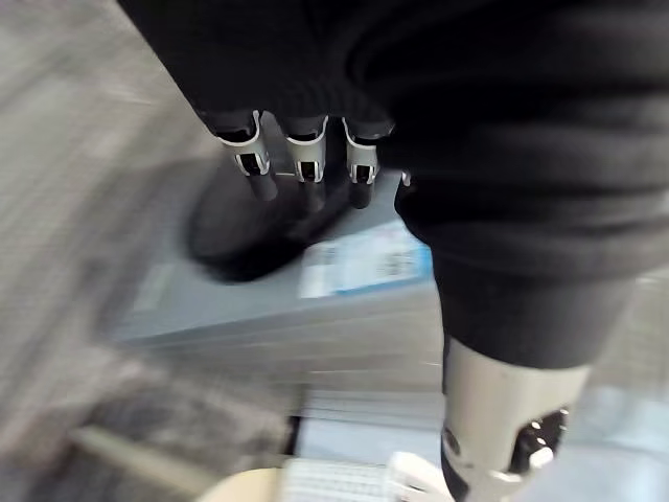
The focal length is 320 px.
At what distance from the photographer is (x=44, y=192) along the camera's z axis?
54.1cm

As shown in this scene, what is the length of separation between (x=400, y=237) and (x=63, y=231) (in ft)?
2.03

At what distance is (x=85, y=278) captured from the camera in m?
0.56

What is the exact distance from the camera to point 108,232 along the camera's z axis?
604 millimetres

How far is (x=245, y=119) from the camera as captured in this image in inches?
4.52

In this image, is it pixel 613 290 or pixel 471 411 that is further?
pixel 471 411

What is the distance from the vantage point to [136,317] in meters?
0.59

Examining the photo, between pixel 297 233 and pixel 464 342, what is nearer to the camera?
pixel 464 342

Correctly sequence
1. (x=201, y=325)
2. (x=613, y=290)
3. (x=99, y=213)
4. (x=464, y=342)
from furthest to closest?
(x=99, y=213) > (x=201, y=325) > (x=464, y=342) > (x=613, y=290)

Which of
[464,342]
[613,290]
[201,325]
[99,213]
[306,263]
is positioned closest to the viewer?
[613,290]

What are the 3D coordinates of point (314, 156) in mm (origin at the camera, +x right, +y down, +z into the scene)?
(-16, -55, 164)

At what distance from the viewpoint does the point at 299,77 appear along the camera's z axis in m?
0.07

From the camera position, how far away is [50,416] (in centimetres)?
49.4

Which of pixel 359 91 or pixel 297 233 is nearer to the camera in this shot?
pixel 359 91

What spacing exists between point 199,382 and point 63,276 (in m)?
0.33

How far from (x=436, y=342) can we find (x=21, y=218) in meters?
0.68

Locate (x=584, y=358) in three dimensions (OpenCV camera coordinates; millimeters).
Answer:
(52, 21, 68)

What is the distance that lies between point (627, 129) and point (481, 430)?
85mm

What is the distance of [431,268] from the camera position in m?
0.23

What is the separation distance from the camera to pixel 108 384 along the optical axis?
0.56 meters

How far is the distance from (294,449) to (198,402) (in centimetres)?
32.3

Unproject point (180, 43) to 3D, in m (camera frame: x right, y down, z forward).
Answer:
(-0.032, -0.043, 0.062)

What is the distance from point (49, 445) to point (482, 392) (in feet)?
2.28
